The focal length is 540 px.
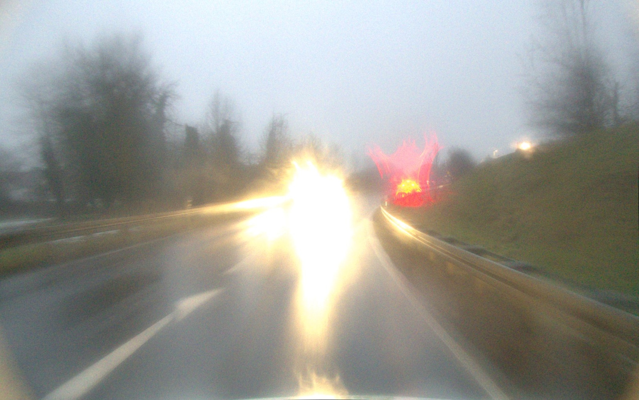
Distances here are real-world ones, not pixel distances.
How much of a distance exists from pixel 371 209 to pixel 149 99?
1100 centimetres

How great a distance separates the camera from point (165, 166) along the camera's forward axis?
212ft

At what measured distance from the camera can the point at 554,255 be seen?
40.4ft

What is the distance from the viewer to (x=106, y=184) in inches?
1616

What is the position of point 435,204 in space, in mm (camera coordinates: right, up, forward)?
(7952, -531, 38685)

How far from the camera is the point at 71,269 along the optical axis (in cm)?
1075

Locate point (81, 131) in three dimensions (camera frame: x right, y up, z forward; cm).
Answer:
(-1803, 462, 3977)

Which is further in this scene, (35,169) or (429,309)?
(35,169)

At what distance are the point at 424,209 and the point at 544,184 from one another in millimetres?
21051

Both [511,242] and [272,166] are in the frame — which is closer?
[511,242]

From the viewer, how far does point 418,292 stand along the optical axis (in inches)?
342

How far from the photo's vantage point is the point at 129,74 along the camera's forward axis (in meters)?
23.7

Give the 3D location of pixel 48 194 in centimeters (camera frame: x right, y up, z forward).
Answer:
(-2098, 16, 4086)

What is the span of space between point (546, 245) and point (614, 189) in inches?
84.9

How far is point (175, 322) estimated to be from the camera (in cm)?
646

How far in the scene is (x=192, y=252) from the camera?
73.6ft

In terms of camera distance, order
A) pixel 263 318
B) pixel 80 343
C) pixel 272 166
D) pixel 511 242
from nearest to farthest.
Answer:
pixel 80 343 → pixel 263 318 → pixel 511 242 → pixel 272 166

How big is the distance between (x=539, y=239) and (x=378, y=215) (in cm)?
1054

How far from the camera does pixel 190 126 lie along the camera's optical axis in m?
70.1

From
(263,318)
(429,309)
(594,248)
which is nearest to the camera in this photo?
(263,318)

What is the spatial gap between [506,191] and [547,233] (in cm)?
811

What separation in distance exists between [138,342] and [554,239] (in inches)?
431

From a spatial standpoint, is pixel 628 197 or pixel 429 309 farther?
pixel 628 197
